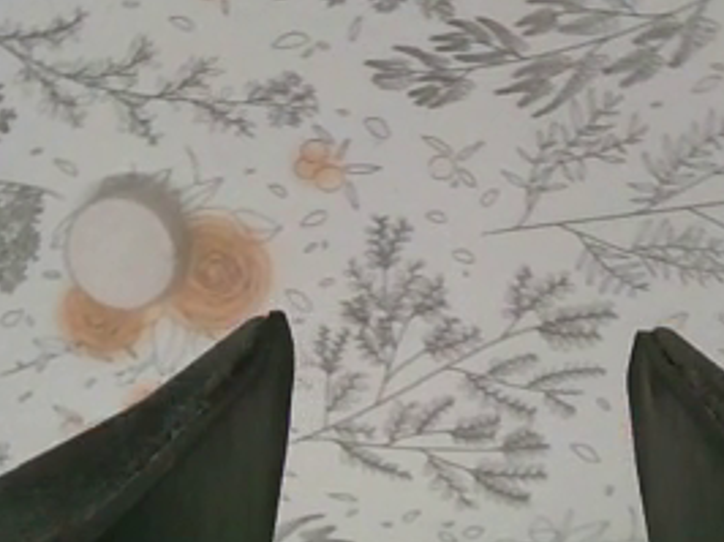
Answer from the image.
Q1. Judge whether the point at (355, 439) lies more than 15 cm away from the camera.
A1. Yep

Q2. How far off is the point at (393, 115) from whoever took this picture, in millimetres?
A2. 338 mm

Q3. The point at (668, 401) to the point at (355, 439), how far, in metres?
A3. 0.255 m

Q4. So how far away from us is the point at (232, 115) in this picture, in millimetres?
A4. 349 mm

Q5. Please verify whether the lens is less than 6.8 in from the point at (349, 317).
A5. Nope

